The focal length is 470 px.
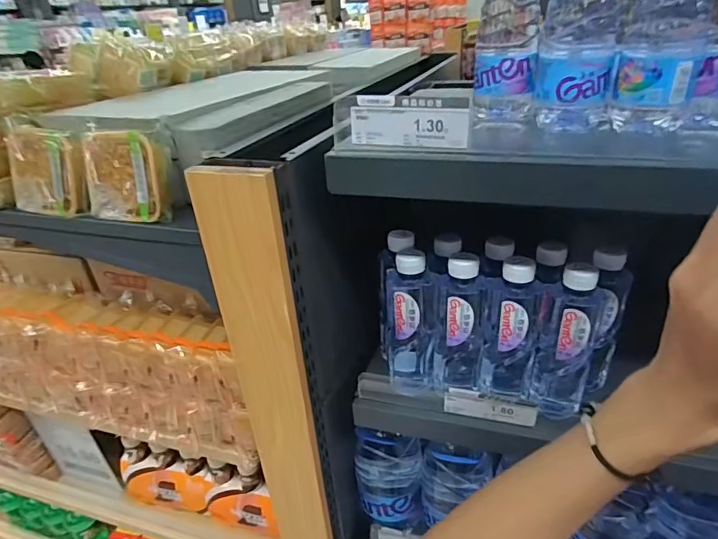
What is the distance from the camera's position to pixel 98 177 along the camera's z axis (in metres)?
0.534

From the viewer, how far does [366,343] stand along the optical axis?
2.158 ft

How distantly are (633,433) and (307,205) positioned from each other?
34.4 cm

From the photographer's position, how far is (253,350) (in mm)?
511

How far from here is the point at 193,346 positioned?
580 mm

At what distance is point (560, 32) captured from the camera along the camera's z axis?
0.445 meters

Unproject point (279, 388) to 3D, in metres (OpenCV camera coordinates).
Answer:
(-0.090, 0.136, 0.528)

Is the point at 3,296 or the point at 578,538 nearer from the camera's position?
the point at 578,538

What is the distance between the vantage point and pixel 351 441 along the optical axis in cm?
66.5

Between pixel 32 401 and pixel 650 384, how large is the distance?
85.4 centimetres

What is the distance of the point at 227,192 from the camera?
0.428 metres

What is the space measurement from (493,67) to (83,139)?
1.433 feet

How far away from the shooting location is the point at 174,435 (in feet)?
2.197

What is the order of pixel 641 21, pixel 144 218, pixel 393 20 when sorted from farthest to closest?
pixel 393 20, pixel 144 218, pixel 641 21

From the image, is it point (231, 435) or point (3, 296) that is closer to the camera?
point (231, 435)

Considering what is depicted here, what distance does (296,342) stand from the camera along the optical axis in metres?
0.496

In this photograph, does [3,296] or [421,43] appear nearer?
[3,296]

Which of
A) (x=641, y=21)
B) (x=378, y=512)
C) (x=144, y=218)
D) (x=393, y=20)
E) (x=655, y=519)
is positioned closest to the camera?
(x=641, y=21)

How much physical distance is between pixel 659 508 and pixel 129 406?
0.725 m

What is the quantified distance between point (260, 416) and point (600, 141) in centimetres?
47.7

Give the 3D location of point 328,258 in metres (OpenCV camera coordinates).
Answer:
(-0.035, -0.010, 0.548)

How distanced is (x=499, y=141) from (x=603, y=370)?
0.310 meters

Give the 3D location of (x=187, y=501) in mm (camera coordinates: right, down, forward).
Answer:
(-302, 410, 812)
